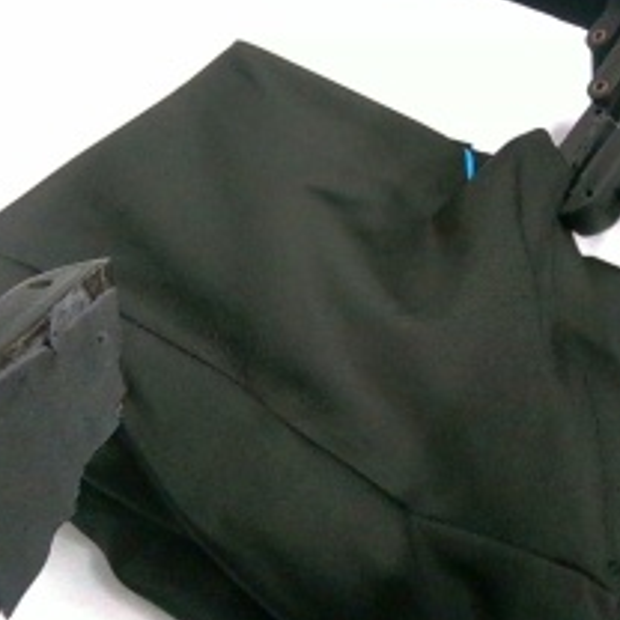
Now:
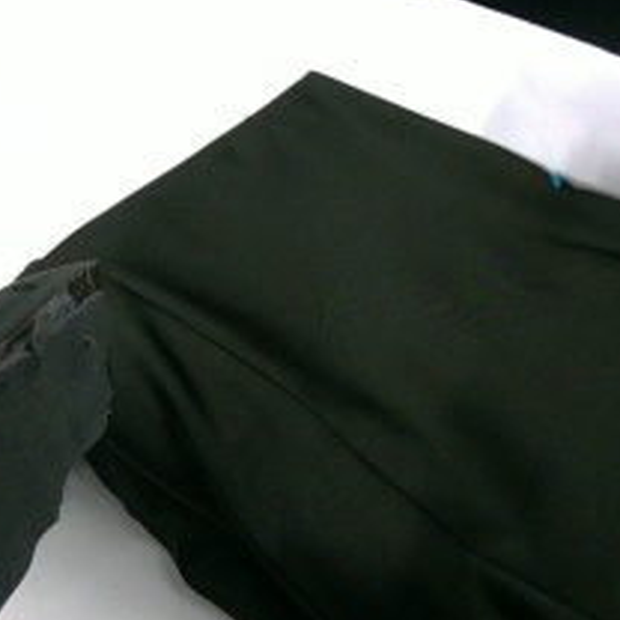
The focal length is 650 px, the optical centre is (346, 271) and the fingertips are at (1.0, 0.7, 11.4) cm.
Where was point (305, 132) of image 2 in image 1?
[236, 105]
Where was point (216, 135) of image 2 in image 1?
[147, 106]
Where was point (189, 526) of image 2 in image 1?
[120, 524]
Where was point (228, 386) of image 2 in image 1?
[154, 367]
